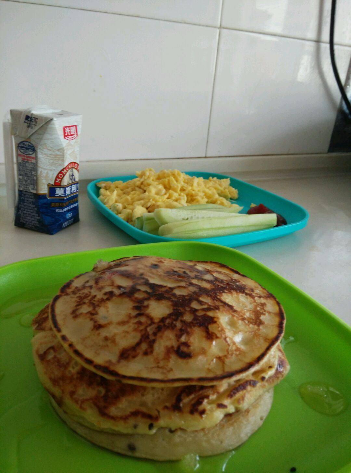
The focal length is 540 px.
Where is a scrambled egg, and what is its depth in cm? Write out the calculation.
Location: (162, 192)
Edges: (99, 197), (234, 189)
Size in the image = √((234 - 99)² + (197 - 189)²) = 135 px
True size ≈ 13.5 cm
Depth = focal length × true size / size in the image = 540 × 13.5 / 135 = 54.0 cm
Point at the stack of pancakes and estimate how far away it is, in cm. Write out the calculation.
Location: (161, 356)
Edges: (34, 351), (288, 364)
Size in the image = √((288 - 34)² + (364 - 351)²) = 254 px
True size ≈ 14.1 cm
Depth = focal length × true size / size in the image = 540 × 14.1 / 254 = 30.0 cm
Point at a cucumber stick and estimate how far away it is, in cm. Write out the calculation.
Location: (217, 225)
Edges: (158, 232), (276, 220)
Size in the image = √((276 - 158)² + (232 - 220)²) = 119 px
True size ≈ 10.2 cm
Depth = focal length × true size / size in the image = 540 × 10.2 / 119 = 46.3 cm
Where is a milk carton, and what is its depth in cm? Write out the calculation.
Location: (45, 167)
Edges: (43, 106), (50, 234)
Size in the image = √((50 - 43)² + (234 - 106)²) = 128 px
True size ≈ 10.6 cm
Depth = focal length × true size / size in the image = 540 × 10.6 / 128 = 44.7 cm
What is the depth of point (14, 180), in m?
0.470
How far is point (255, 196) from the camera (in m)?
0.583
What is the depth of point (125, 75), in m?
0.575
